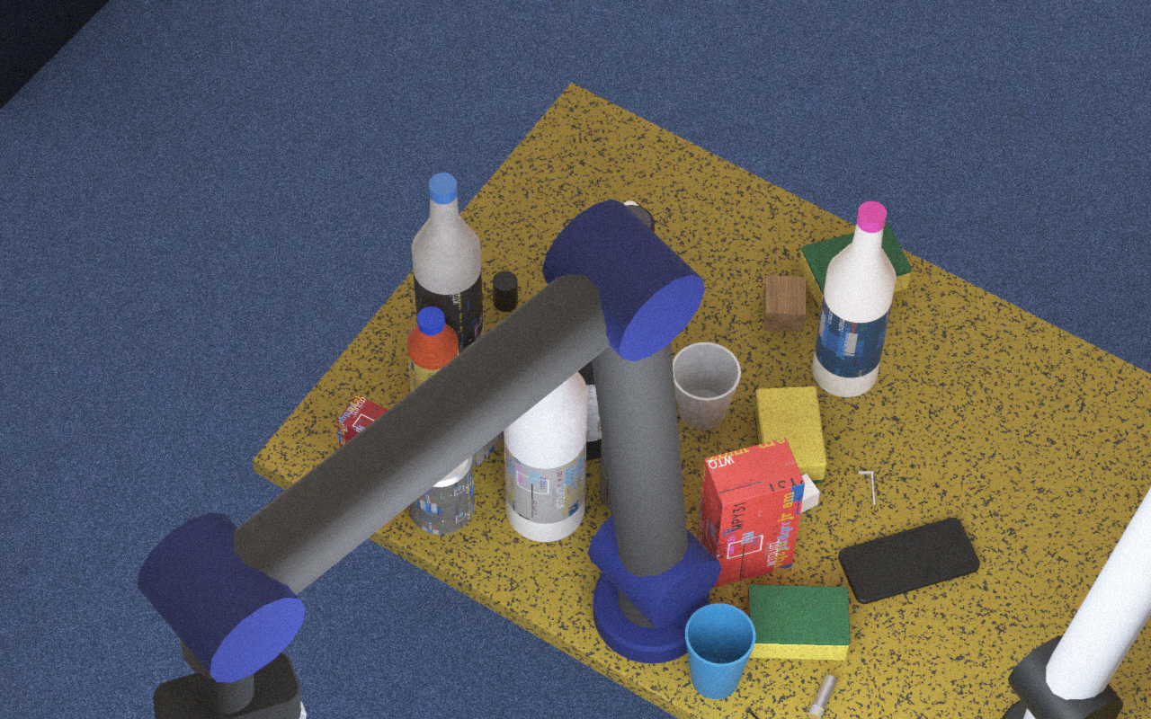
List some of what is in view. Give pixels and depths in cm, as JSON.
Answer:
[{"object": "bottle", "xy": [548, 465], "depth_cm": 272.1}, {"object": "cup", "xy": [718, 648], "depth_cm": 276.1}]

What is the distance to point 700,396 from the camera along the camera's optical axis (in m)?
2.960

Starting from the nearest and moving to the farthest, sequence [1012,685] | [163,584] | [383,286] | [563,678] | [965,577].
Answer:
[163,584] < [1012,685] < [965,577] < [563,678] < [383,286]

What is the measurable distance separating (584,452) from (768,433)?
0.815 feet

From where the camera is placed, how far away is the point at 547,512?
2.803m

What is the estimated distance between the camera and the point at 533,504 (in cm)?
279.2

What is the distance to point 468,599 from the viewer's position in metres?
3.630

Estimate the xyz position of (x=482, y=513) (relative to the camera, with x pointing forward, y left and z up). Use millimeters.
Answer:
(2875, 104, -172)

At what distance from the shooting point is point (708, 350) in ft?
9.572

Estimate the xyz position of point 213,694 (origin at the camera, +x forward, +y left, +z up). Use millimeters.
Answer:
(2216, 311, -288)

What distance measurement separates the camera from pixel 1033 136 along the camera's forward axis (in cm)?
410.7

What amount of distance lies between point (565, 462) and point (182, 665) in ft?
3.425

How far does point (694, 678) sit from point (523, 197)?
69.0 centimetres

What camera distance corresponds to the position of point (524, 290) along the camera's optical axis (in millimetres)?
3046

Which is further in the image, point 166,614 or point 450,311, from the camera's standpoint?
point 450,311

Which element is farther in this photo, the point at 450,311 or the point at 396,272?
the point at 396,272

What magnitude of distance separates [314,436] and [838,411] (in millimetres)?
599

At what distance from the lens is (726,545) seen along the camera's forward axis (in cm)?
275.4
